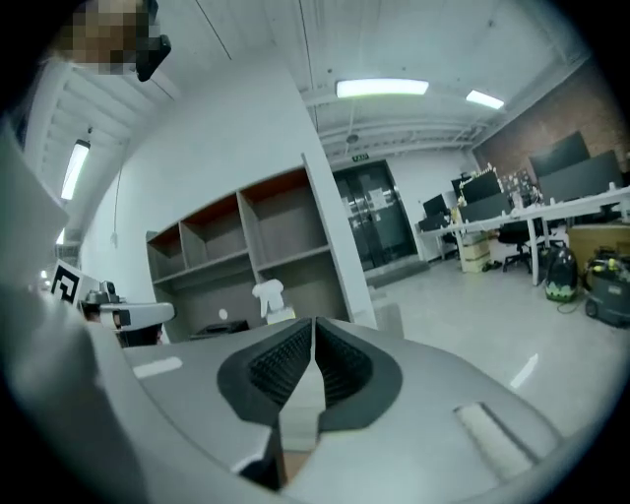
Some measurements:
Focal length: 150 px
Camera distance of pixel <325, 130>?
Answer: About 2.08 m
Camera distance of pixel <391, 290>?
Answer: About 2.30 m
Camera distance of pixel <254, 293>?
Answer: About 0.32 m
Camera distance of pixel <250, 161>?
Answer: About 0.62 m
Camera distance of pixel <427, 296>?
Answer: About 1.70 m
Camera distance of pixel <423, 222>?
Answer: About 2.58 m
